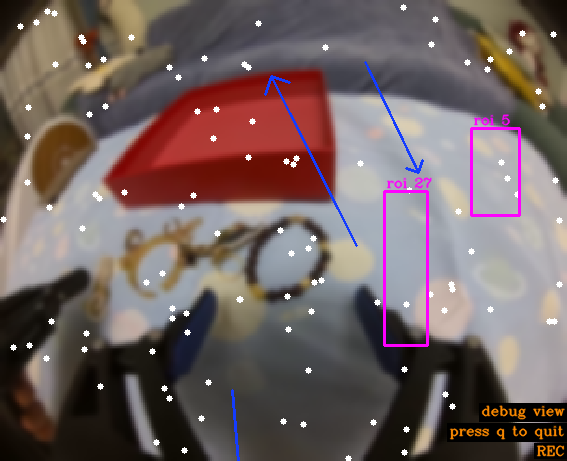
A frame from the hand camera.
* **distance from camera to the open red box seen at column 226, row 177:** 16.4cm.
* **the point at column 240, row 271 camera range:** 15.1cm.
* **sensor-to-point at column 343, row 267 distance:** 14.4cm.
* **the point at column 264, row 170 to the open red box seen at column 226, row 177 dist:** 3.2cm.
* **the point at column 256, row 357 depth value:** 11.6cm.
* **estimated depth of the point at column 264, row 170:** 15.5cm.
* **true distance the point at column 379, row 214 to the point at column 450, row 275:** 7.7cm.
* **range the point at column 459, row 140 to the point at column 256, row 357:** 35.8cm.
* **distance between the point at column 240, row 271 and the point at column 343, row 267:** 7.2cm.
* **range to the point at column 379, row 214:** 16.6cm.
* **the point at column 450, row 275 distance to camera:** 12.5cm.
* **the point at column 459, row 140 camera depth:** 22.0cm.
